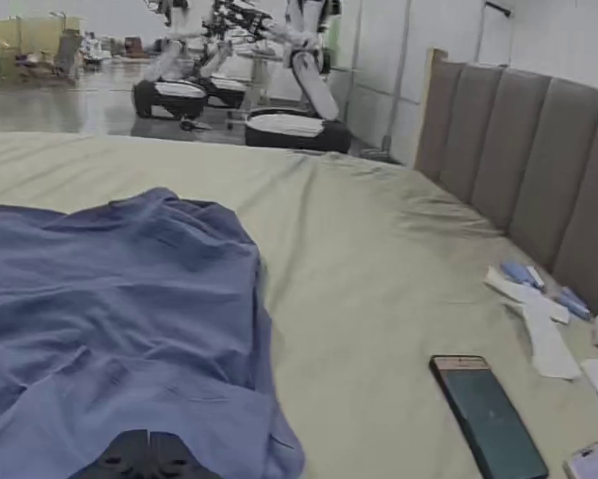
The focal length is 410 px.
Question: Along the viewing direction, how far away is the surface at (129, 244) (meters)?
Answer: 0.482 m

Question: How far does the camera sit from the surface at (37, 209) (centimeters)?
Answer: 50.3 cm

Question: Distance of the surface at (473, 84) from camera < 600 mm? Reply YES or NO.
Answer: NO

